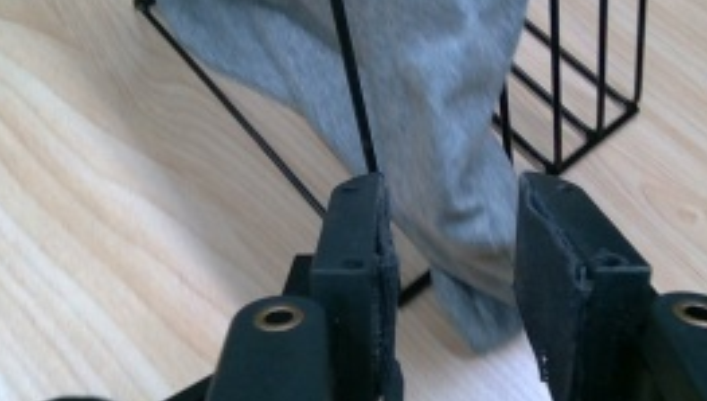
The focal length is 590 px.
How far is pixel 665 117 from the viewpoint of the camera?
0.921ft

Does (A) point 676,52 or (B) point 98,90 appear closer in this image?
(B) point 98,90

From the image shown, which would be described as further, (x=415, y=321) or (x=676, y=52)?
(x=676, y=52)

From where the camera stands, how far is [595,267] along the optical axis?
0.230 ft

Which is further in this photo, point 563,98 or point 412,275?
point 563,98

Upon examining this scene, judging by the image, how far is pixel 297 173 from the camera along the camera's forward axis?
245 millimetres

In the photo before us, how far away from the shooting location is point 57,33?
274 mm

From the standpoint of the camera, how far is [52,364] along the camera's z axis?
0.20 meters

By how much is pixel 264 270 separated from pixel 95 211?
0.07 m

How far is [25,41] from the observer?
0.885 ft

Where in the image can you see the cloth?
(439, 17)

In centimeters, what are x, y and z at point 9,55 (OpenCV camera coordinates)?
(-15.0, -6.4, 26.5)

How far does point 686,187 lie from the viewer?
0.26 metres

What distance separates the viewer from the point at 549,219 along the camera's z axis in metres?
0.08

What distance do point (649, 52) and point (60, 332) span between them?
0.30m

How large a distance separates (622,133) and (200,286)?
20.4 centimetres

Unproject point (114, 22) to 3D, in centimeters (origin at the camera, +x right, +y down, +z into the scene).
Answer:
(-11.1, -8.3, 28.0)

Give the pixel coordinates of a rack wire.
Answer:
(337,17)
